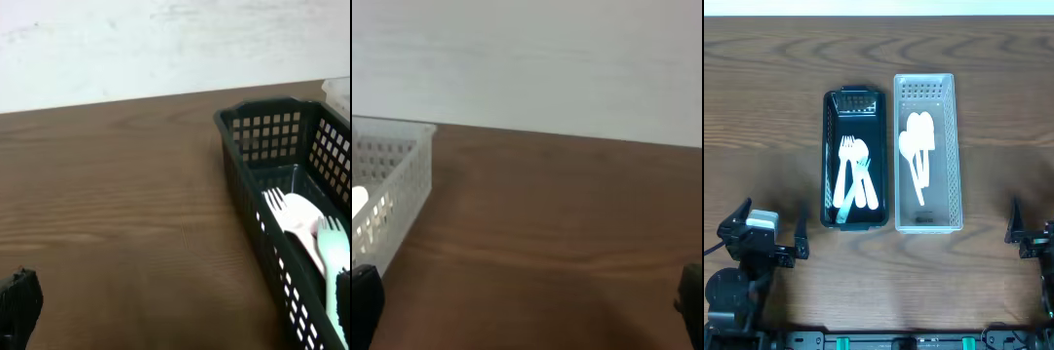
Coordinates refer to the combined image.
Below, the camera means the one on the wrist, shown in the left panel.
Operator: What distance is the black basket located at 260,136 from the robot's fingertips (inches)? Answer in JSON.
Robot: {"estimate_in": 11.9}
